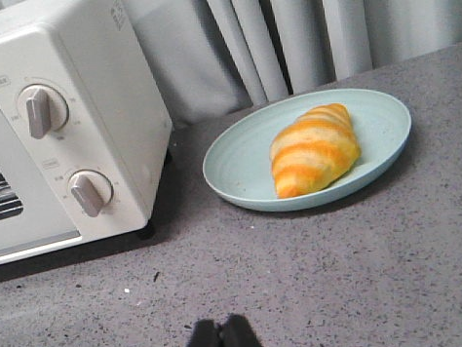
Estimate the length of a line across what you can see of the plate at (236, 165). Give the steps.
Real size ≈ 19.6 cm
Opposite edges: (206, 179), (410, 121)
Apparent size = √((410 − 206)² + (179 − 121)²) = 212 px
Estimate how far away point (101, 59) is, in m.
0.407
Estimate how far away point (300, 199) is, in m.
0.395
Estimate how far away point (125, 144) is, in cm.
41.4
